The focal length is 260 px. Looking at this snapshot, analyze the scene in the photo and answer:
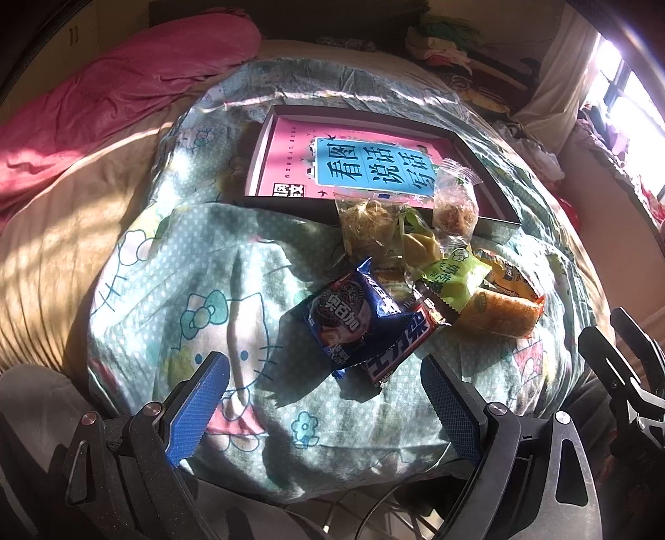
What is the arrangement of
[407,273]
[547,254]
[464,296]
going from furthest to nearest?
[547,254]
[407,273]
[464,296]

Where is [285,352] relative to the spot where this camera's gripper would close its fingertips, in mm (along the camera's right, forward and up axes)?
(-29, 41, -12)

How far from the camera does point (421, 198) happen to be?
0.267 metres

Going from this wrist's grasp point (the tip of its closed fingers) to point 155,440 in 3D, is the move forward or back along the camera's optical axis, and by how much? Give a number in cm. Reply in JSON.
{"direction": "back", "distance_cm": 7.9}

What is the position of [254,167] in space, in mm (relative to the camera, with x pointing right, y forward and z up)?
(-75, 237, 121)

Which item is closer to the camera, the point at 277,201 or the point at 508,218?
the point at 277,201

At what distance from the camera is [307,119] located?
33.2cm

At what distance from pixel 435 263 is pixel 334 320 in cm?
9.2

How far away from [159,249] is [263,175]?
0.146 meters

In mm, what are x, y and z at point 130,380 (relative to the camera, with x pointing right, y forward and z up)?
(-134, 127, -65)

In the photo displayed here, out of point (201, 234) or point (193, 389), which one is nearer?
point (193, 389)

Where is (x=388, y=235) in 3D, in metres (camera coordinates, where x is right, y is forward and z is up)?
(0.047, 0.191, 0.038)

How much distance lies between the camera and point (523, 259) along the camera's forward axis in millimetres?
251

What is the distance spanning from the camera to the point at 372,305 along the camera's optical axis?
154 mm

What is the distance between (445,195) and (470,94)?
1653mm

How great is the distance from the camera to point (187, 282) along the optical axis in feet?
0.532

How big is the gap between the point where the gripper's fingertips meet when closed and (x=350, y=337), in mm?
26

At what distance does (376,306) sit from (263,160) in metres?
0.227

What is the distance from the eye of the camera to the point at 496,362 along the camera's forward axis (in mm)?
189

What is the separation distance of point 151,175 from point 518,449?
14.59 inches

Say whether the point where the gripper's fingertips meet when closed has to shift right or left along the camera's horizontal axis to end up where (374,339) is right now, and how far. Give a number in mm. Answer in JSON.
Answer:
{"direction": "right", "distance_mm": 28}

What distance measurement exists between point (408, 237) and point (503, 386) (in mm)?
163

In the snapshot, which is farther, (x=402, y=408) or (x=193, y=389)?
(x=402, y=408)

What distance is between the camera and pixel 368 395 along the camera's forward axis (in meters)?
0.170

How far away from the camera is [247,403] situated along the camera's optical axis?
0.158m

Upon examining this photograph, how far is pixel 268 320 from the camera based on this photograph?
17.9cm

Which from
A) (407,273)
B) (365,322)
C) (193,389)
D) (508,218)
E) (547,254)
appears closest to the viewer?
(193,389)
